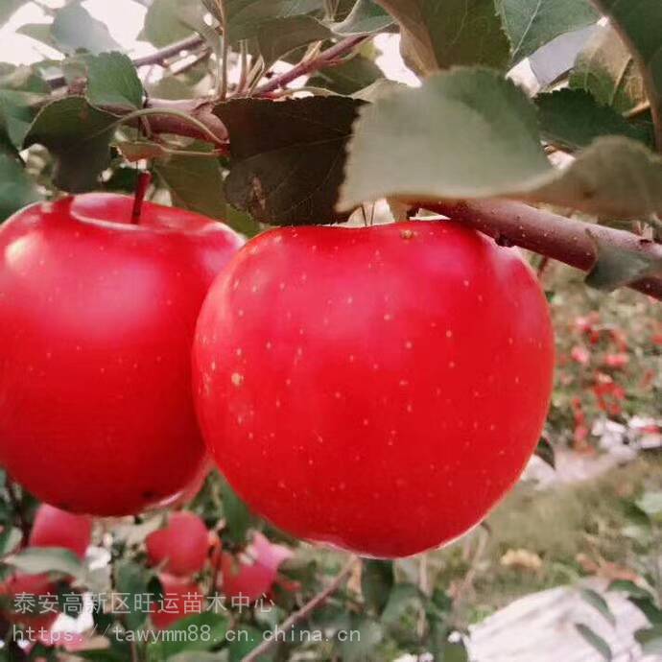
**Question:** Depth estimate for the apple stem at x=140, y=195, please. I need it in inches.
**Answer:** 13.2

**Question:** Tell me the distance from the camera to the large red apple at x=372, y=380. I need it in inches.
**Answer:** 10.3

**Question:** distance the apple stem at x=140, y=195 and the large red apple at x=372, y=380
I need it in inches.
**Answer:** 4.2

**Question:** depth from camera for the point at x=360, y=248
I need it in inches.
**Answer:** 10.7

**Question:** Which is closer: the point at x=296, y=288, the point at x=114, y=477?
**Answer:** point at x=296, y=288

**Question:** What distance separates the dark green leaf at x=287, y=156 from the point at x=360, y=248, in inches?
**Answer:** 1.1

